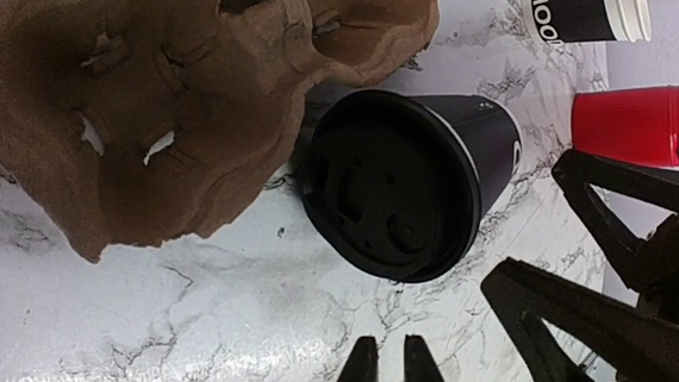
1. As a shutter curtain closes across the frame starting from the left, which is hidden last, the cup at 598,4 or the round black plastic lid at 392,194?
The cup
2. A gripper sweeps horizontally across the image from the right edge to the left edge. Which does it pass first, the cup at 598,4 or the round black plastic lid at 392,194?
The cup
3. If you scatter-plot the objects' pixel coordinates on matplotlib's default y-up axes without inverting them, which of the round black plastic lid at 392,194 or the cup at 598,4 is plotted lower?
The cup
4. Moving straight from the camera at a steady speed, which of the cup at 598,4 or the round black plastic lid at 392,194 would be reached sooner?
The round black plastic lid
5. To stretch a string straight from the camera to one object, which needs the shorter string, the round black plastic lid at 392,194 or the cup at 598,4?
The round black plastic lid
